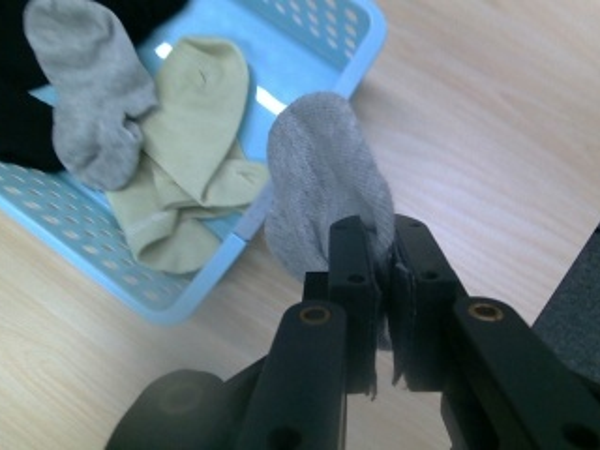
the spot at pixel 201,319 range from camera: 31.0 cm
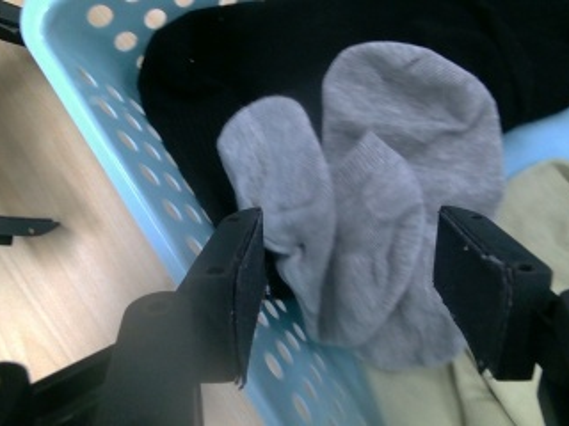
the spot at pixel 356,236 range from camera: 15.8 cm
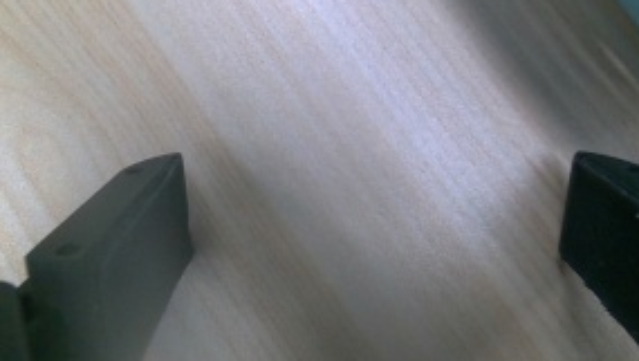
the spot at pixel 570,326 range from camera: 10.2 cm
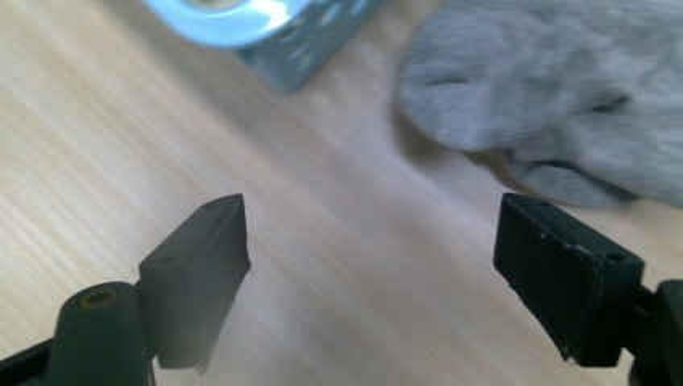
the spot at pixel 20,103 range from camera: 16.6 cm
